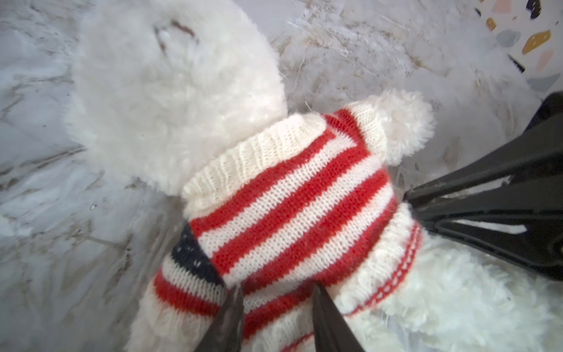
What's the camera depth reading for the striped sweater at (289, 206)? Reply in plain English. Seen from the camera, the striped sweater at (289, 206) lies at a depth of 0.09 m.
What's the camera depth reading for the spot at pixel (200, 305)? Reply in plain English. Seen from the camera, the spot at pixel (200, 305) lies at a depth of 0.09 m.
What's the camera depth reading for the spot at pixel (238, 197)? Reply in plain English. Seen from the camera, the spot at pixel (238, 197) lies at a depth of 0.09 m.
